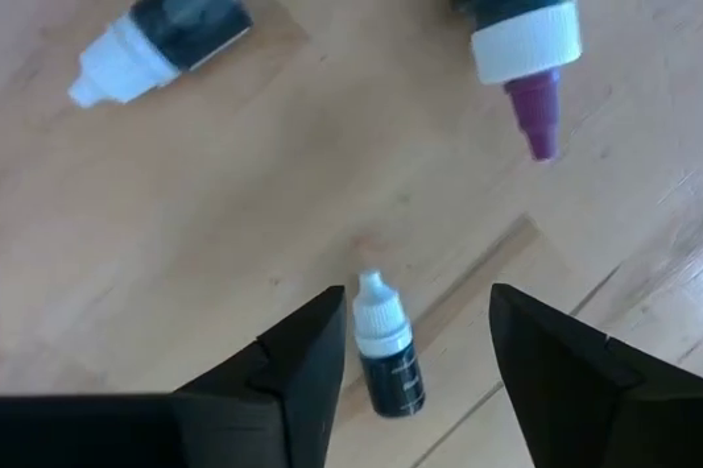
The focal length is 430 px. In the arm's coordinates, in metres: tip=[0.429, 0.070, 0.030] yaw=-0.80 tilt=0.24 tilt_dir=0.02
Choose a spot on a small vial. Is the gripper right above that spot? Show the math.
Small vial: pixel (387, 348)
Spot straight below the gripper: (400, 269)
Offset right in the picture: about -0.007 m
Offset up in the picture: about -0.021 m
Picture right, in the arm's axes = (cos(yaw), sin(yaw)) = (cos(-0.80), sin(-0.80)) = (0.697, -0.717)
Picture up, in the arm's axes = (-sin(yaw), cos(yaw)) = (0.717, 0.697)
Move = offset right * picture right + offset up * picture up = -0.007 * (0.697, -0.717) + (-0.021) * (0.717, 0.697) = (-0.020, -0.010) m
Target = tip + move = (0.429, 0.070) + (-0.020, -0.010) = (0.409, 0.060) m
Length of the move = sqrt((-0.020)^2 + (-0.010)^2) = 0.022 m
Lined up (within 0.02 m)? 0.022 >= 0.02, so no
